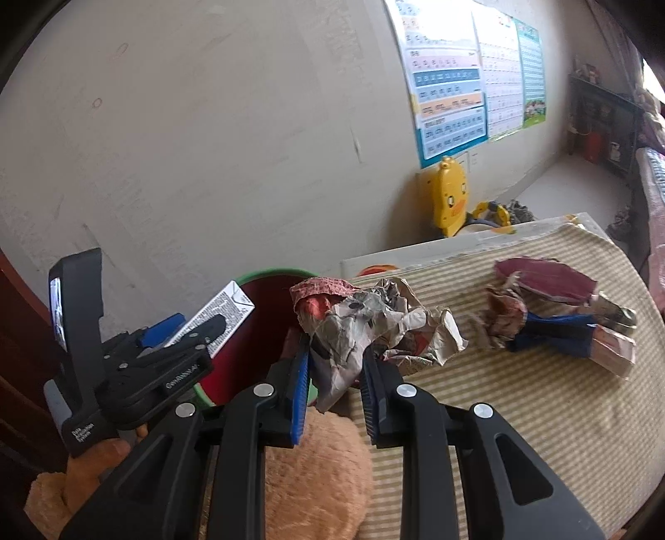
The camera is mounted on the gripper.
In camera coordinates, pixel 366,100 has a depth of 46.4cm.
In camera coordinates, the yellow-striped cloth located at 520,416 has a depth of 18.5cm.
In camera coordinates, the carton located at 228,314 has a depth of 22.8cm.
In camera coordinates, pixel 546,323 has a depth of 20.2cm.
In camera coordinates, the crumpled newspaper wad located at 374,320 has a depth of 12.4cm.
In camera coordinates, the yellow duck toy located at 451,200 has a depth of 65.7cm.
